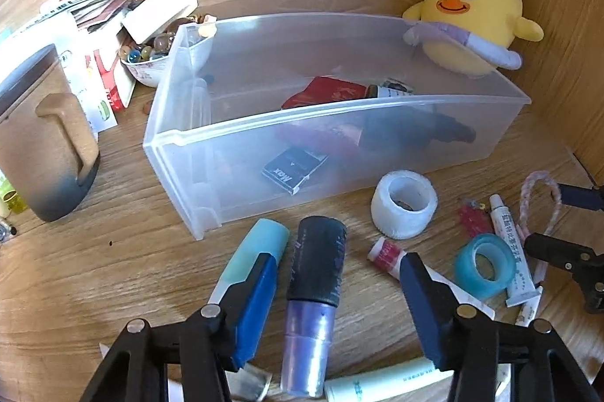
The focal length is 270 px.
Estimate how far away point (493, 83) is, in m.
0.200
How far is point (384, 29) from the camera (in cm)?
24.7
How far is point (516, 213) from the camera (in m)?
0.193
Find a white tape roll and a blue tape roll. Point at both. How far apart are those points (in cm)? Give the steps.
White tape roll: at (399, 189), depth: about 16.8 cm
Blue tape roll: at (489, 246), depth: about 15.4 cm
Difference in the image plane: about 7.0 cm
Depth difference = 16.8 - 15.4 = 1.4 cm
Total distance = sqrt(difference in the image plane^2 + depth difference^2) = sqrt(7.0^2 + 1.4^2) = 7.1 cm
